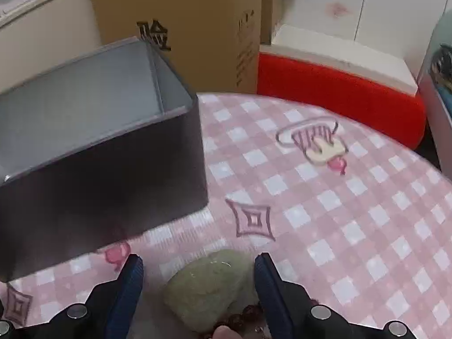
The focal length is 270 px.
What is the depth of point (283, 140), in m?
0.180
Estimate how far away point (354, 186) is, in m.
0.153
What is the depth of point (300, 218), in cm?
14.4
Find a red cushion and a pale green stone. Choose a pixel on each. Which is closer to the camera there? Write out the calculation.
Red cushion: at (340, 95), depth: about 94.0 cm
Pale green stone: at (208, 293), depth: about 11.6 cm
Depths: 11.6 < 94.0
Closer to the camera: pale green stone
